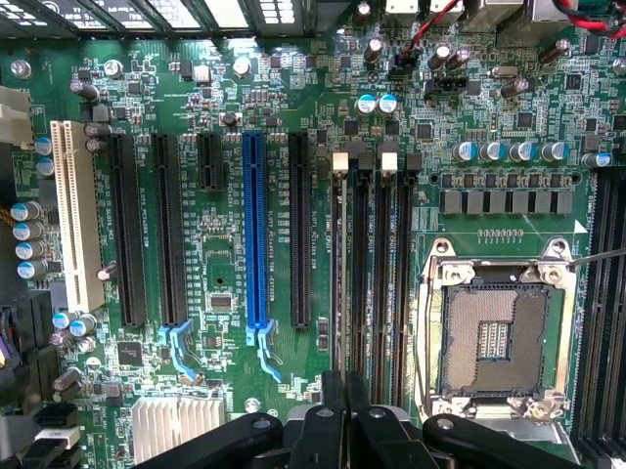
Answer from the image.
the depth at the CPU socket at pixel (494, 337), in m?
0.191

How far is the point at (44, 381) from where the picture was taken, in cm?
18.4

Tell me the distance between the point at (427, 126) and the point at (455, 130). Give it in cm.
1.3

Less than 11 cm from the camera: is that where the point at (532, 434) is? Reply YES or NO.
NO

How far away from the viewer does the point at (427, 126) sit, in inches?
7.0

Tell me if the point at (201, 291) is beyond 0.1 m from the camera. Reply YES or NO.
YES

